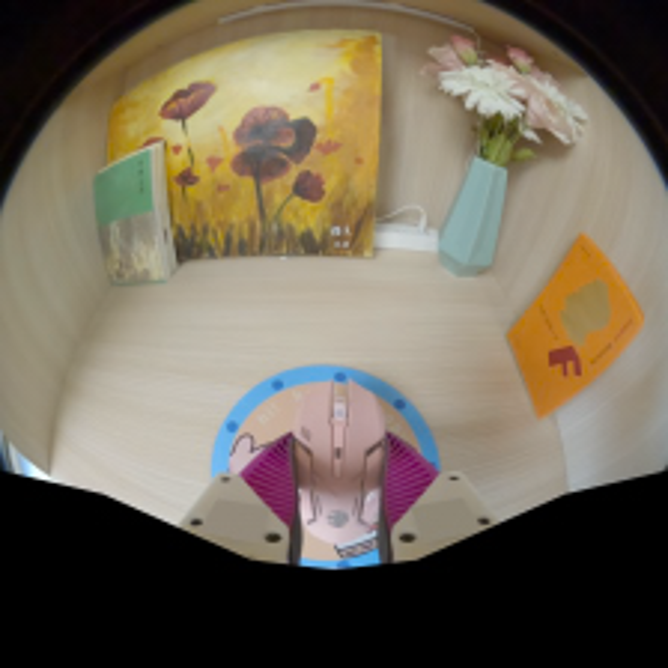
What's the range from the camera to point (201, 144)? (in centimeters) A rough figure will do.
Around 27 cm.
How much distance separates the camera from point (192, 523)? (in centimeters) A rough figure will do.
Close to 6 cm.
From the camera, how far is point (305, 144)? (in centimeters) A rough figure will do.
28 cm.
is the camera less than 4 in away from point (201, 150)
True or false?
false
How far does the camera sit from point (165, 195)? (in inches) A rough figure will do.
I'd say 12 in.
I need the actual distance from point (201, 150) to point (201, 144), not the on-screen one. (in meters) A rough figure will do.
It's about 0.01 m.
